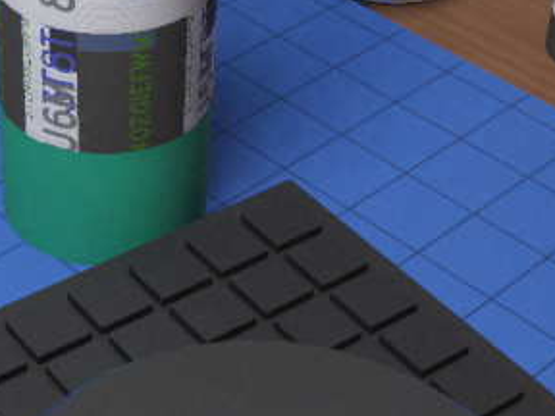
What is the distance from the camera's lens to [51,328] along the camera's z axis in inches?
16.03

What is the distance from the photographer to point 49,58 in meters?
0.410

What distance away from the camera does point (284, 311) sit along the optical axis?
422mm

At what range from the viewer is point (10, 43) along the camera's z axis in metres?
0.417

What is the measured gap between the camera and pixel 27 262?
1.480 ft

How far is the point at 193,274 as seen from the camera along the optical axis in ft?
1.400

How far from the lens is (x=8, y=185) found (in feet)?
1.488

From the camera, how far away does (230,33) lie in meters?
0.548
